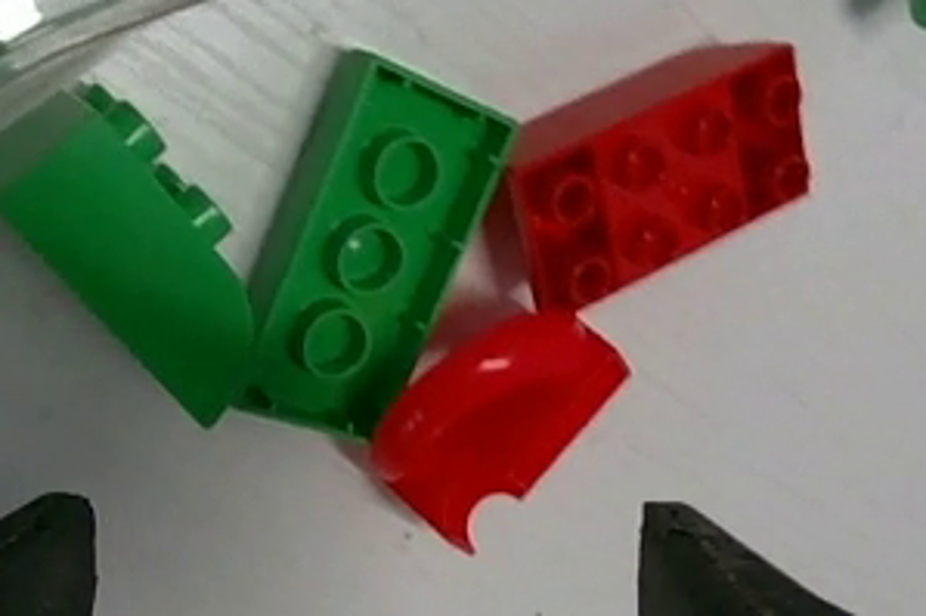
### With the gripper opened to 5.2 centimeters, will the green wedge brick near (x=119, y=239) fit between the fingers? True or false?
True.

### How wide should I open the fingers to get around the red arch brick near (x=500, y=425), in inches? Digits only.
1.9

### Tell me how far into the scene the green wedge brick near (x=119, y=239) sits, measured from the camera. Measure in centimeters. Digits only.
16.9

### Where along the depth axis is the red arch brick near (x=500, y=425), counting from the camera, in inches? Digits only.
8.9

